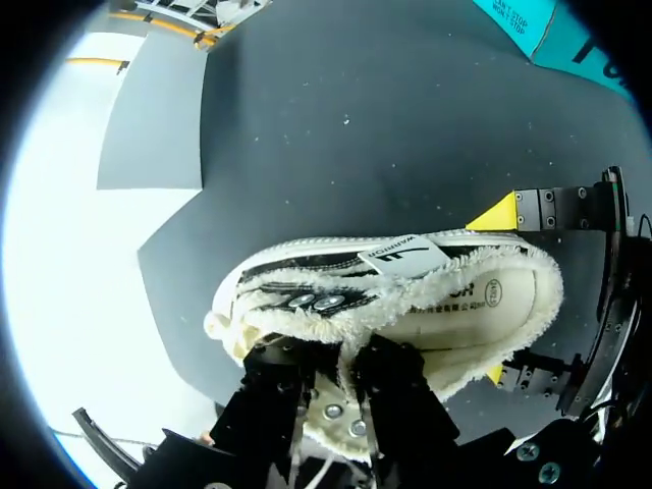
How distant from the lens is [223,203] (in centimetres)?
20.7

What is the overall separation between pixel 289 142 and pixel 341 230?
0.091 metres

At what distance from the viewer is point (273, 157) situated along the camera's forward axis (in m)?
0.174

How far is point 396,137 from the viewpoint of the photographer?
133 mm

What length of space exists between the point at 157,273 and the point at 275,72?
0.409 m

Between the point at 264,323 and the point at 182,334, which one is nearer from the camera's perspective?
the point at 264,323

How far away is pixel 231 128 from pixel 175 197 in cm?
10.8

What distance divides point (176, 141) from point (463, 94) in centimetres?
29.8

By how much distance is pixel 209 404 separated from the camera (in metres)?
1.083

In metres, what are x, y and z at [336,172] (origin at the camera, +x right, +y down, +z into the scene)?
(0.001, -0.060, 0.155)

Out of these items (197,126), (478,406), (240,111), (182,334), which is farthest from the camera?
(182,334)

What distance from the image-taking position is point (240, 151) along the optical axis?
0.189 metres

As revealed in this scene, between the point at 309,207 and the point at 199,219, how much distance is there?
16.3 cm

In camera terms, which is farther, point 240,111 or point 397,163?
point 240,111

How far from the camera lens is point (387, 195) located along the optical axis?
143 mm

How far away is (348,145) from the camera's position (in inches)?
5.80

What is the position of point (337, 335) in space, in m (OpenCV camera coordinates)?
(0.001, 0.036, 0.088)

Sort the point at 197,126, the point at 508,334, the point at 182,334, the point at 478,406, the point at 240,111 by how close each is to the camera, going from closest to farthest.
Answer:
the point at 508,334 < the point at 478,406 < the point at 240,111 < the point at 197,126 < the point at 182,334

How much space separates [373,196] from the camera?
0.147 metres

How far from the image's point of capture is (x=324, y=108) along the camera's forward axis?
0.488 ft

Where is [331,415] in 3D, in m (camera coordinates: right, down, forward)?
(-0.002, 0.086, 0.089)

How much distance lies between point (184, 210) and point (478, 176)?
33.3cm

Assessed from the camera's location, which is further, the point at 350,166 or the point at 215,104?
the point at 215,104
